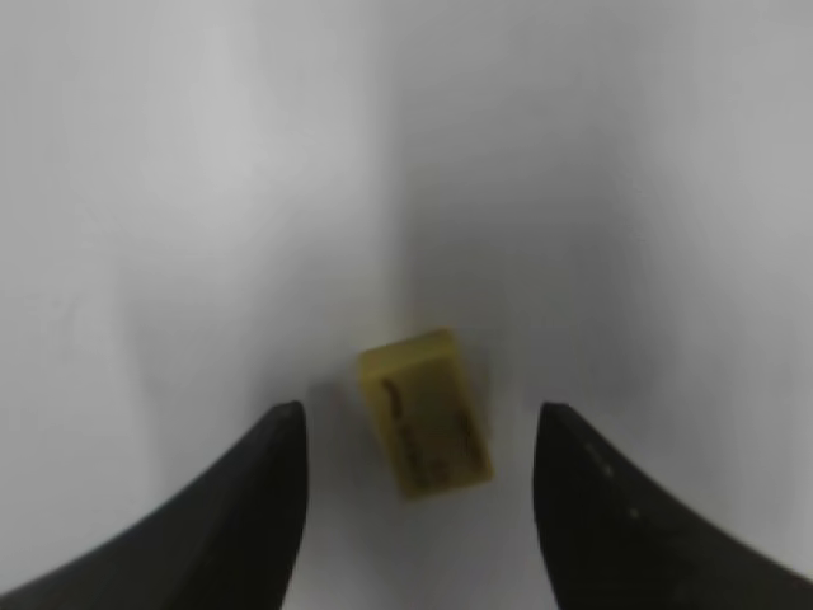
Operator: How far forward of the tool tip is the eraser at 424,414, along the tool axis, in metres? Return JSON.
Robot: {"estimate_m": 0.011}
